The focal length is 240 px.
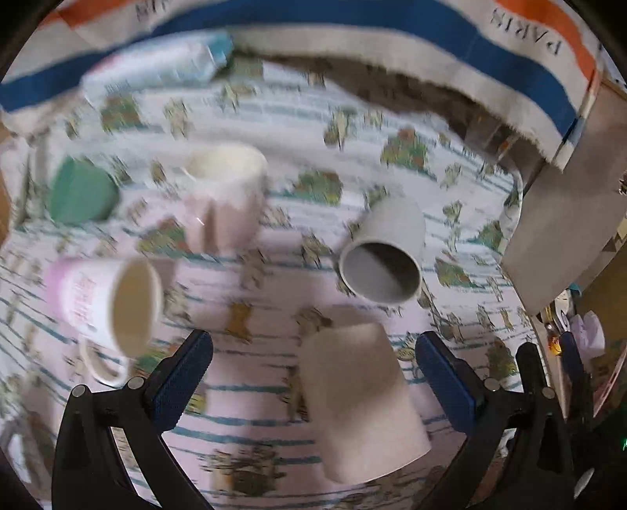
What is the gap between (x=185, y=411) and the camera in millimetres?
144

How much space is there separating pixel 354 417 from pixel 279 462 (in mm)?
83

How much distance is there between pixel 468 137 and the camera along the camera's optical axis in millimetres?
298

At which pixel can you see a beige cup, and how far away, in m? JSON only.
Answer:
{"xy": [363, 400], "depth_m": 0.125}

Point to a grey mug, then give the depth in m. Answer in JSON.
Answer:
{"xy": [382, 253], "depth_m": 0.298}

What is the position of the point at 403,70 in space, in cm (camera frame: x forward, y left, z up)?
(18.3, -9.6, 20.4)

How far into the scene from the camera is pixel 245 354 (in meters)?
0.190

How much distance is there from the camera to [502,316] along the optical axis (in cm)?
29.5

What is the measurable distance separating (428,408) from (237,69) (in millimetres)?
486

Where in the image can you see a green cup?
[80,196]

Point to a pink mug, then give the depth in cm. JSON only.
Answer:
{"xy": [227, 200], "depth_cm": 19.8}

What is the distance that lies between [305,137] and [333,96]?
7.2 centimetres

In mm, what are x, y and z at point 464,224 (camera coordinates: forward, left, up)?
(391, -291, 72)

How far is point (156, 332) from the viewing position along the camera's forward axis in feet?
0.584

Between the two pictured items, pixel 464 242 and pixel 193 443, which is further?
pixel 464 242

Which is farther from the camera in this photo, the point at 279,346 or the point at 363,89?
the point at 363,89

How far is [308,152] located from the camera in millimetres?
281

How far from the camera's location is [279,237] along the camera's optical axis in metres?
0.287

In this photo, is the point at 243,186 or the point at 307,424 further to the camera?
the point at 243,186

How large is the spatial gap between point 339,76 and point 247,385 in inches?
16.93

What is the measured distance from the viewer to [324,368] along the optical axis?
140 mm
